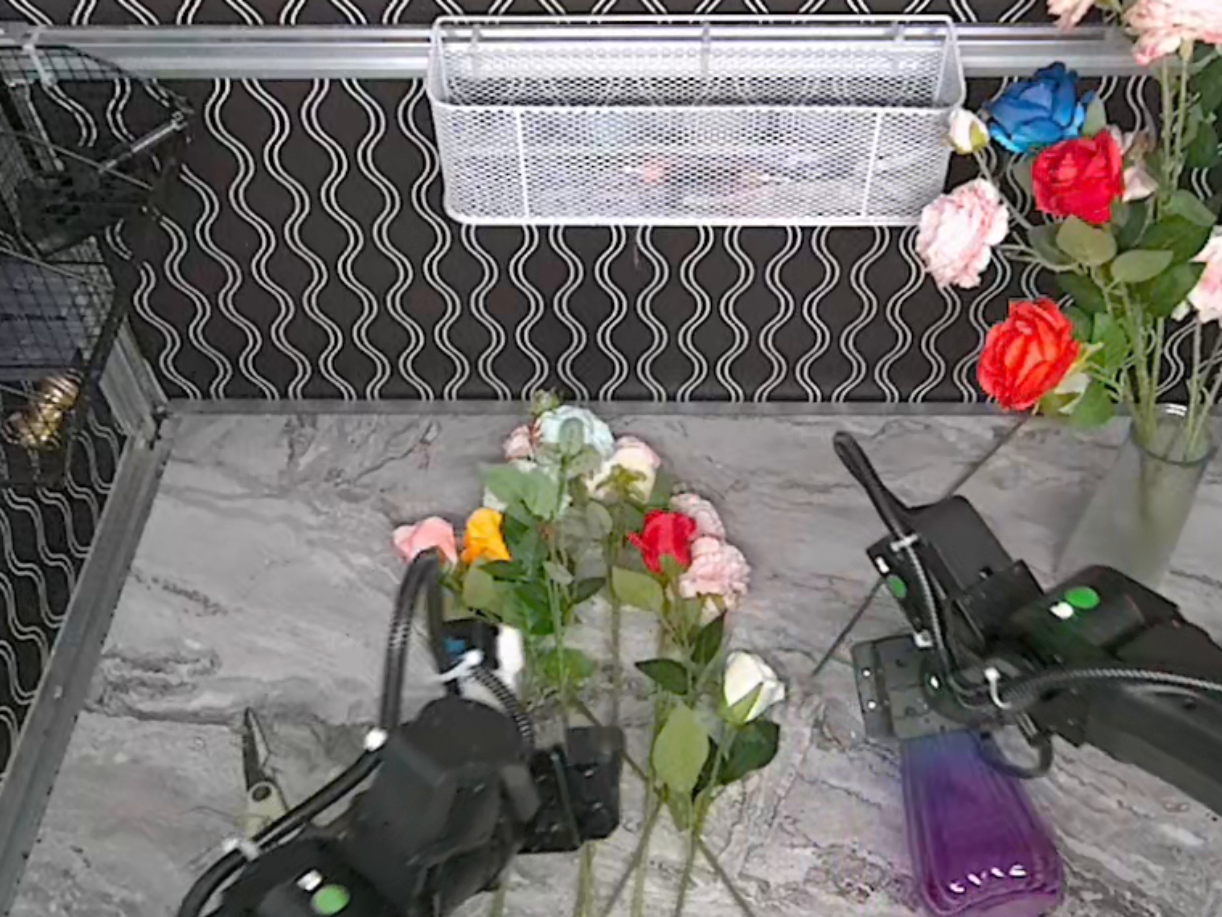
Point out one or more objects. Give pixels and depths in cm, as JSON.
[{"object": "frosted clear glass vase", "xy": [1171, 444], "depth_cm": 95.5}]
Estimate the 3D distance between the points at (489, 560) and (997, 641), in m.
0.559
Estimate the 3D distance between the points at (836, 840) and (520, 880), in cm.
24.6
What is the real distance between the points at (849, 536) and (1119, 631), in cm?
54.3
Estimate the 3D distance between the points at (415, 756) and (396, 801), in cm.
2.7
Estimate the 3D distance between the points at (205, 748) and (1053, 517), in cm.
79.9
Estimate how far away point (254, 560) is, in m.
1.105
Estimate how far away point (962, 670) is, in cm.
63.7
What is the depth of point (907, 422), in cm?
122.1
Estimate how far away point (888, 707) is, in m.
0.766
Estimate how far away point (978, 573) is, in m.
0.653
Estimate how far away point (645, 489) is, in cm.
112.3
